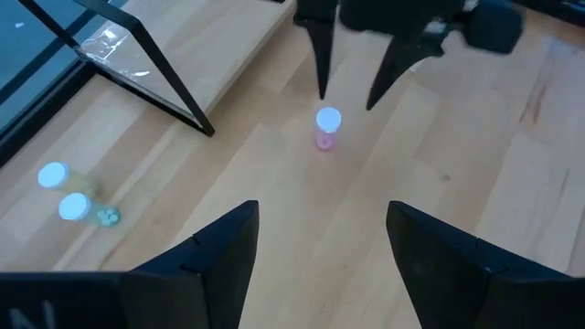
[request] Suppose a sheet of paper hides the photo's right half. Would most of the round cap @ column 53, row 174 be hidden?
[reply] No.
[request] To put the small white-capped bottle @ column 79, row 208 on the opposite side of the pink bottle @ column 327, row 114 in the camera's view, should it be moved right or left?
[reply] Right.
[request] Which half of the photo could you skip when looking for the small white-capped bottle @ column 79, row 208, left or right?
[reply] Right.
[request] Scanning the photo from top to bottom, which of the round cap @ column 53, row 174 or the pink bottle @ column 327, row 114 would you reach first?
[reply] The pink bottle.
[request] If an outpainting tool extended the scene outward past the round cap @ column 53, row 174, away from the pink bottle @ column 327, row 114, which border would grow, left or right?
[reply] Left.
